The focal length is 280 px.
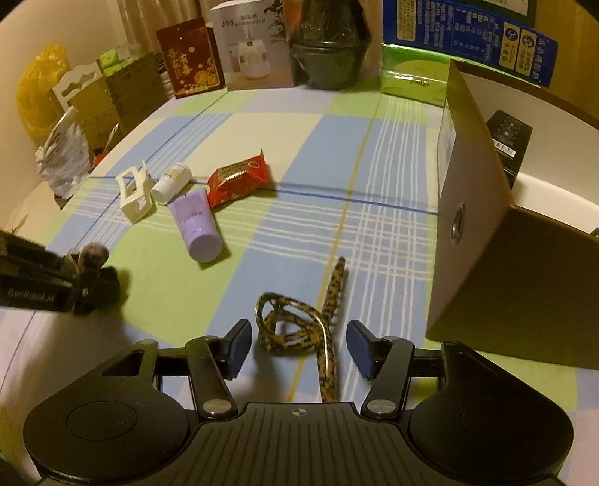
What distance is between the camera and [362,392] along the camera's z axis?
149 mm

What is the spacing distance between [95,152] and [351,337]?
1.240 metres

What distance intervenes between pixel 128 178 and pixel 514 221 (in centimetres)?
39.3

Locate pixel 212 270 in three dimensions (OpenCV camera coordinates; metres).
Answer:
(-0.068, 0.008, 0.215)

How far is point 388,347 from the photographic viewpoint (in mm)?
98

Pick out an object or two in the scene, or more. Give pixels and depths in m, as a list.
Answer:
- red gift box (189,59): 0.399 m
- brown cardboard box (479,224): 0.102 m
- white humidifier carton (255,49): 0.374 m
- leopard-print hair clip (292,325): 0.180 m
- dark pot (329,49): 0.333 m

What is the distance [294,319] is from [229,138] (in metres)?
0.271

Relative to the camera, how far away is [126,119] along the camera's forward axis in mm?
853

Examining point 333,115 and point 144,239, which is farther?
point 333,115

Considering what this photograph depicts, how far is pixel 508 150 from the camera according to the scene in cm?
15.3

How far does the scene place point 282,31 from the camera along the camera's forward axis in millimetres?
341

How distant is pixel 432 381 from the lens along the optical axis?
139 millimetres

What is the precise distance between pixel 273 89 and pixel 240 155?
0.727 ft

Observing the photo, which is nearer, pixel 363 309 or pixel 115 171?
pixel 363 309

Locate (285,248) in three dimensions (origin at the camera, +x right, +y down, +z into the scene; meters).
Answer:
(-0.010, -0.009, 0.221)

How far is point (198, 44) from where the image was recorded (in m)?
0.374

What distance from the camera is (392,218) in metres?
0.230

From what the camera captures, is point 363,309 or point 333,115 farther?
point 333,115
